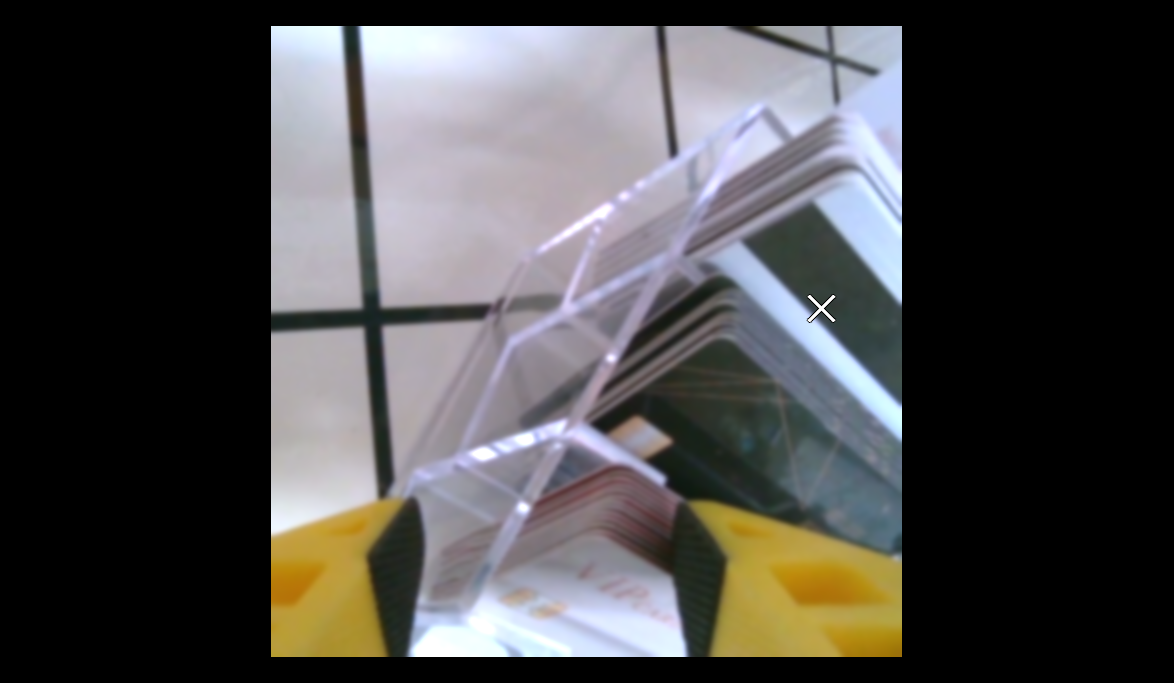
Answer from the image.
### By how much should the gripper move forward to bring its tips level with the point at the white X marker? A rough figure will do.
1 in

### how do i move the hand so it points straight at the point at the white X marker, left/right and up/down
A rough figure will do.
right by 2 in, up by 1 in

